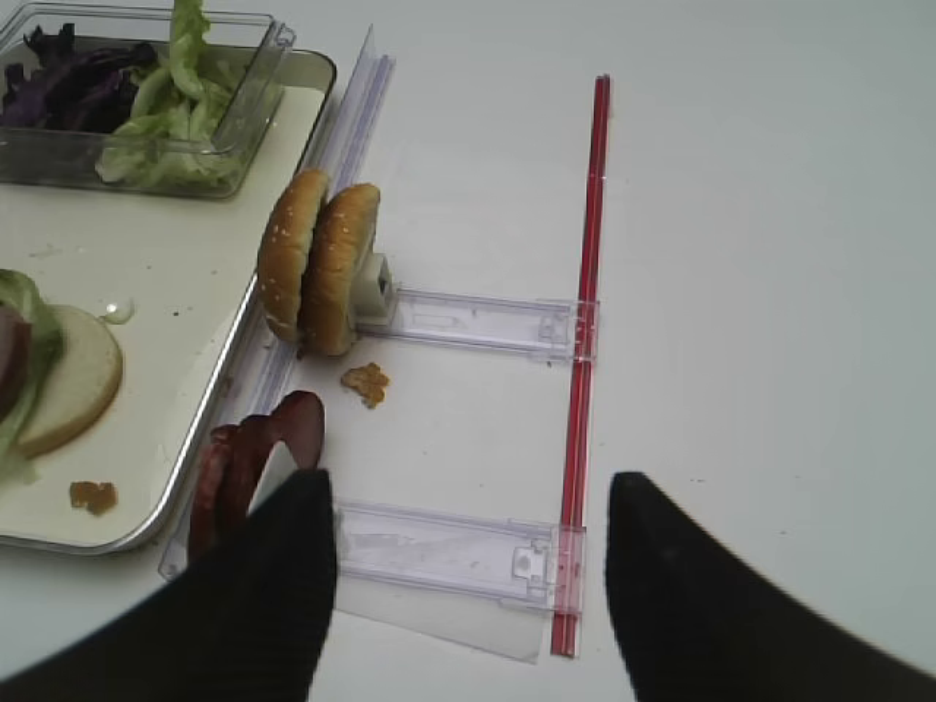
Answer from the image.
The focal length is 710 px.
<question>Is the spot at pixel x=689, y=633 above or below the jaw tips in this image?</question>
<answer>Below.</answer>
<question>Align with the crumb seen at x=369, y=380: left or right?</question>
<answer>Left.</answer>
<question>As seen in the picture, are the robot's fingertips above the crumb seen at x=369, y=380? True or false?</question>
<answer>False.</answer>
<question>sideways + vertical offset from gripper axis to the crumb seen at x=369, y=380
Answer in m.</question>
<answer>Left 0.053 m, down 0.093 m.</answer>
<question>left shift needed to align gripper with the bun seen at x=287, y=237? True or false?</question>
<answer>True.</answer>
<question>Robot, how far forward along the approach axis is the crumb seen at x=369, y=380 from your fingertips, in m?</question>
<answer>0.247 m.</answer>
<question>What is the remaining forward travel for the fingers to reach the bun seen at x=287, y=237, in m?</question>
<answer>0.214 m.</answer>
